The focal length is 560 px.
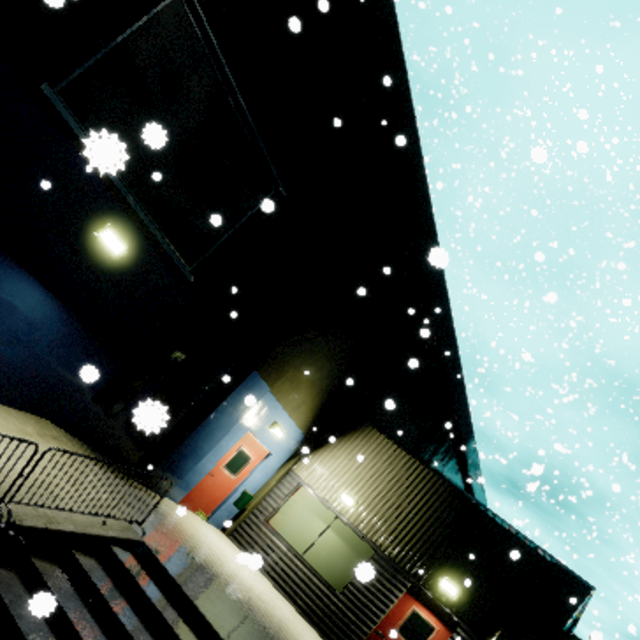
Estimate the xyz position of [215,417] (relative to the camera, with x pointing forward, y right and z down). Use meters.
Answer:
(12.73, -2.34, 2.33)

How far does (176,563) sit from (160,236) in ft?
18.5

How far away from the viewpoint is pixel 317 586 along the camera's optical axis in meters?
13.5

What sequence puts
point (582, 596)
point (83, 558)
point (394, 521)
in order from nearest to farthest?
point (83, 558)
point (582, 596)
point (394, 521)

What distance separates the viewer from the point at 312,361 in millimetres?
14607

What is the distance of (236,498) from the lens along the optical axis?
1495 centimetres

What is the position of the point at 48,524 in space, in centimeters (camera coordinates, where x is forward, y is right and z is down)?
(709, -346, 268)

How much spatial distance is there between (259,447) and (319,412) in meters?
2.04

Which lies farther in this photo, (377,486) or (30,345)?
(377,486)

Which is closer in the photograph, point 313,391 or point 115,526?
point 115,526

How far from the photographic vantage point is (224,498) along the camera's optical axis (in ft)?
48.4

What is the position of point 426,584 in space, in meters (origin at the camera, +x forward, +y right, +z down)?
(12.65, 2.59, 6.51)

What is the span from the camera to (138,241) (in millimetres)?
10347

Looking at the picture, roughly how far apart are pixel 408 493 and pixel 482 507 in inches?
79.0

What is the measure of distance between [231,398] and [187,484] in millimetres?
2553

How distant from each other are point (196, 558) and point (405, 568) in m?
5.71

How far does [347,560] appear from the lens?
13767mm

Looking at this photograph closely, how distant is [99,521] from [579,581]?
10.1 metres

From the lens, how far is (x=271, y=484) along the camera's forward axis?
15.5 metres

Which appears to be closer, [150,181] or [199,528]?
[150,181]

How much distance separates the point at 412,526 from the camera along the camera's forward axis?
1364 cm

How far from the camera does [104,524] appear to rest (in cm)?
766

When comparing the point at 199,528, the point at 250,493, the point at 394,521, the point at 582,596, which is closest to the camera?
the point at 582,596
